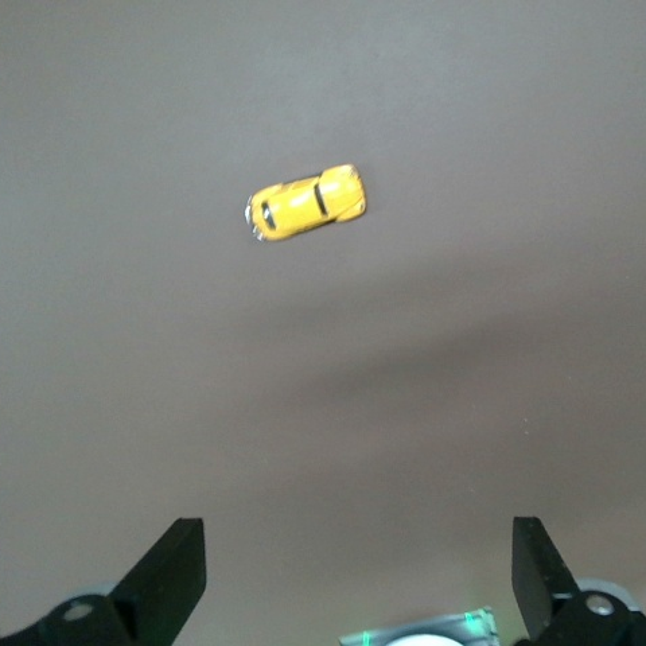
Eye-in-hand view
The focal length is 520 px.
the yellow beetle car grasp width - 0.045 m
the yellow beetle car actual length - 0.112 m
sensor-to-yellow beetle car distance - 0.468 m
